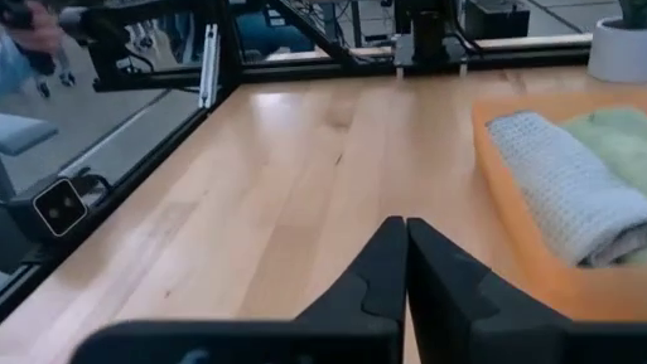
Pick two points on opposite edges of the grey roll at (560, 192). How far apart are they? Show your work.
True size ≈ 16.4 cm
Edge pixels: (490, 138), (636, 250)
Apparent size = √((636 − 490)² + (250 − 138)²) = 184 px
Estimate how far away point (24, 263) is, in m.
0.363
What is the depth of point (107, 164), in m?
0.518
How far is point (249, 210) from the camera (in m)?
0.406
